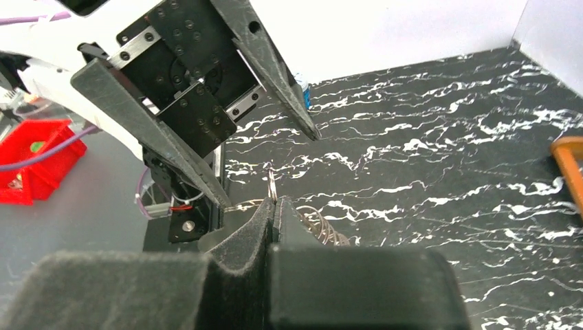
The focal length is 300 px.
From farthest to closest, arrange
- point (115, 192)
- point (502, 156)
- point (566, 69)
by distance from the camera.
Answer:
1. point (566, 69)
2. point (115, 192)
3. point (502, 156)

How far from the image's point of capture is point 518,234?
0.413m

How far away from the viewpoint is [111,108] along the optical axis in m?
0.175

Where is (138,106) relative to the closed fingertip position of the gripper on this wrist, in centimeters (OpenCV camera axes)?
(-8.5, -5.5, 3.0)

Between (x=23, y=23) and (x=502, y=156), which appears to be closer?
(x=23, y=23)

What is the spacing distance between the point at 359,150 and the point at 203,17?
0.412 metres

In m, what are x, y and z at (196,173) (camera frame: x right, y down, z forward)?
(-0.057, 0.003, 0.179)

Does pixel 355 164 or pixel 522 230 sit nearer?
pixel 522 230

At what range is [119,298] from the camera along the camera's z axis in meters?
0.030

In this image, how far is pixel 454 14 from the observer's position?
0.678 m

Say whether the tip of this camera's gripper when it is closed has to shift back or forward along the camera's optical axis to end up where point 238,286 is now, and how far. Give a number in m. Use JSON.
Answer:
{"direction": "back", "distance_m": 0.103}

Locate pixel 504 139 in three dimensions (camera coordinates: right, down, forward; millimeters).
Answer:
(379, -50, 528)

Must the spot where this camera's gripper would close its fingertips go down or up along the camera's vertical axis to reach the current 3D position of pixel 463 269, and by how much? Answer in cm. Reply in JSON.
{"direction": "down", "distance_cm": 11.7}

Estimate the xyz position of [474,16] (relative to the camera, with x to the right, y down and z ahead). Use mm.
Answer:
(424, -354, 687)

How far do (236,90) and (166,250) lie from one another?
13.39 inches

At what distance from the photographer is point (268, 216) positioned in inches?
4.45

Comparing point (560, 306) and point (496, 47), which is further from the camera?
point (496, 47)

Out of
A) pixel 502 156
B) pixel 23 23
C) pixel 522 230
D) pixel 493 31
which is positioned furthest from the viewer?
pixel 493 31

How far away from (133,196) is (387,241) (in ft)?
1.506

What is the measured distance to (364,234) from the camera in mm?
445

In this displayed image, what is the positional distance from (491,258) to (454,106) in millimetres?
323

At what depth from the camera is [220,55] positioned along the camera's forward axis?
0.681ft

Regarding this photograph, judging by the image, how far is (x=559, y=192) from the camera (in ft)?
1.465

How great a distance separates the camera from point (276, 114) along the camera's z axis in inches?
25.92

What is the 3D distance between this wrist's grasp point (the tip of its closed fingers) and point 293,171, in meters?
0.395

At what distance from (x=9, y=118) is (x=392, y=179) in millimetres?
930

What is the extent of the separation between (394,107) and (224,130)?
480mm
